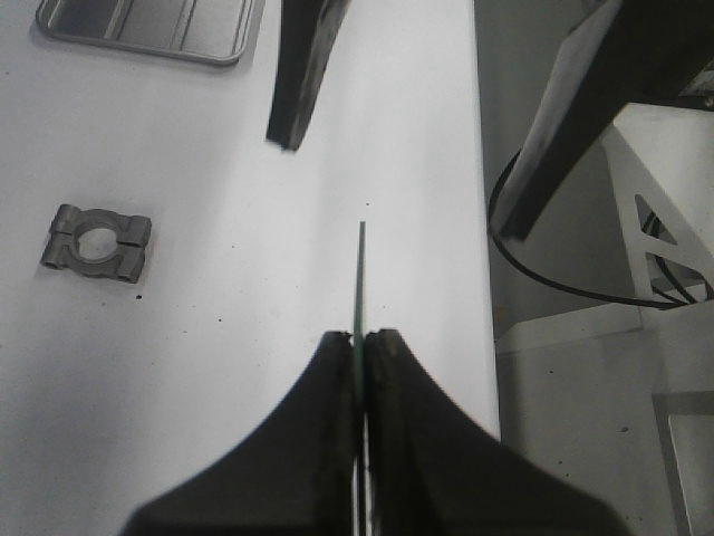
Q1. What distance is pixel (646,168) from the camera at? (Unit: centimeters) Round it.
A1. Approximately 42 centimeters.

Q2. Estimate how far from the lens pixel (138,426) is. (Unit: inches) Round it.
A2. Estimated at 11 inches.

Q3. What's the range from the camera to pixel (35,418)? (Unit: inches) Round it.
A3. I'd estimate 11 inches.

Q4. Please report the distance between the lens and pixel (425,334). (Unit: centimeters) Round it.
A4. 33 centimeters from the camera.

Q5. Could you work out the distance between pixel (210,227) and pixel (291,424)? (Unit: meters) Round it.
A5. Best guess: 0.28 meters.

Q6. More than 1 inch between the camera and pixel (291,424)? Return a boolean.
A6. True

